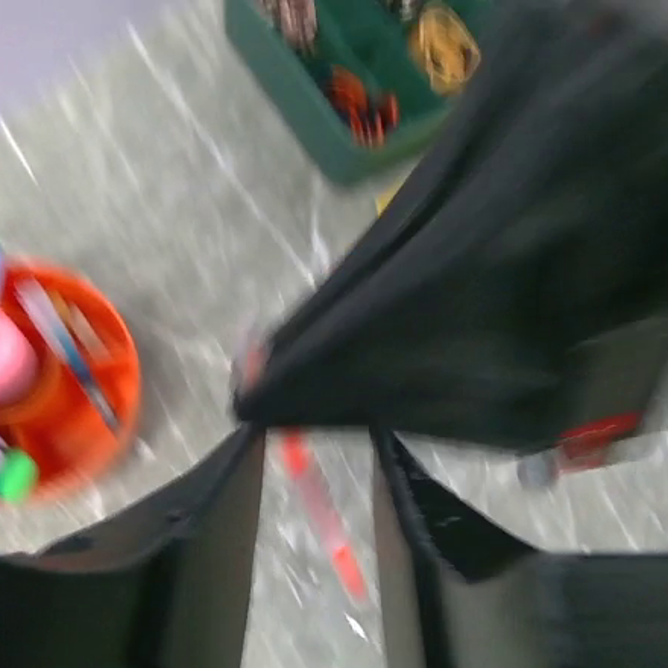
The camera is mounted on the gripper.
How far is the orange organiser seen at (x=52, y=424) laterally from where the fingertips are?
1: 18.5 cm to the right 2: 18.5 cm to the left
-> 2
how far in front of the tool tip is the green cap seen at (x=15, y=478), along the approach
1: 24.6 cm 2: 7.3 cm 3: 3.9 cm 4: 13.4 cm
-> 2
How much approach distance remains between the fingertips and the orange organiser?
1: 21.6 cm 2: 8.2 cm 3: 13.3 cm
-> 3
